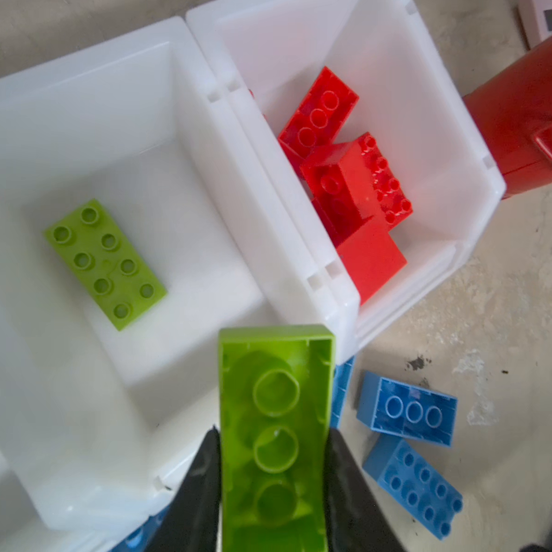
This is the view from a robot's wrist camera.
* **the blue brick seen at (397, 466)_width:** 3.1 cm
* **less depth (the blue brick seen at (397, 466) vs the lime green lego seen at (276, 363)):** The lime green lego
* **the red plastic brick seen at (320, 116) depth:** 21.1 cm
